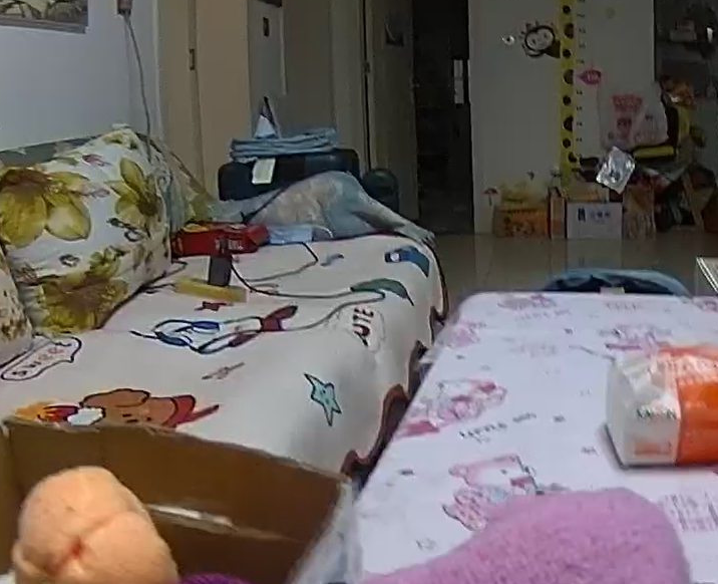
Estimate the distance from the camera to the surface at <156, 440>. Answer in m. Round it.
About 0.3m
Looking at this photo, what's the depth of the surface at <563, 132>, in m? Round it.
About 3.7m
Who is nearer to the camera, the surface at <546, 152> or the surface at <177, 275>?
The surface at <177, 275>
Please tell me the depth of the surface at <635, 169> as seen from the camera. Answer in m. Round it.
About 3.6m
